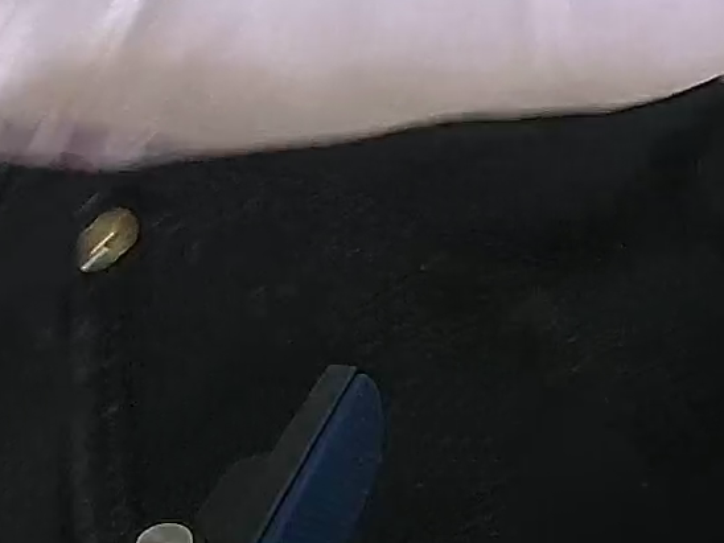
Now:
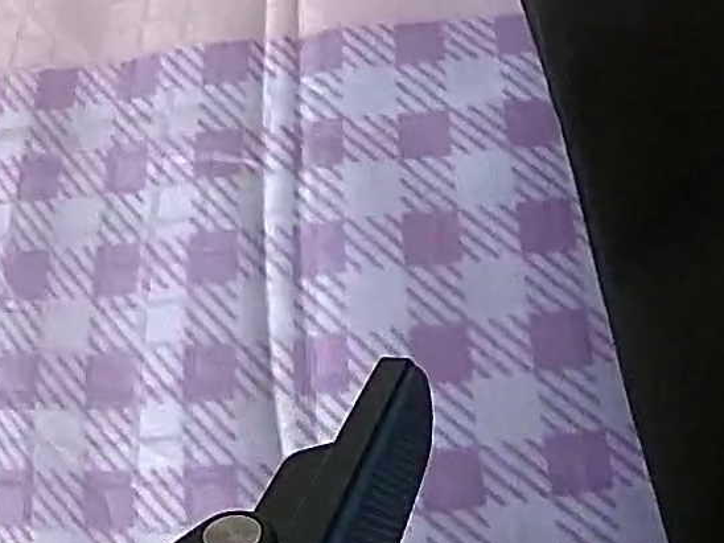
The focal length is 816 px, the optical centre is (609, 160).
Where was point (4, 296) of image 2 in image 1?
hidden
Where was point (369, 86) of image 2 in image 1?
hidden
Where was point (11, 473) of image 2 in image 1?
hidden
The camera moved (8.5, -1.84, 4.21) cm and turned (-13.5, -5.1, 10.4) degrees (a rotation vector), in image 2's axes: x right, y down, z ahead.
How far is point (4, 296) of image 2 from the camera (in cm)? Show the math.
In image 1: hidden, so can't triangulate
Depth by eye ≈ 15.1 cm
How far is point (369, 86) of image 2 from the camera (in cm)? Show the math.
In image 1: hidden, so can't triangulate
Depth by eye ≈ 19.0 cm
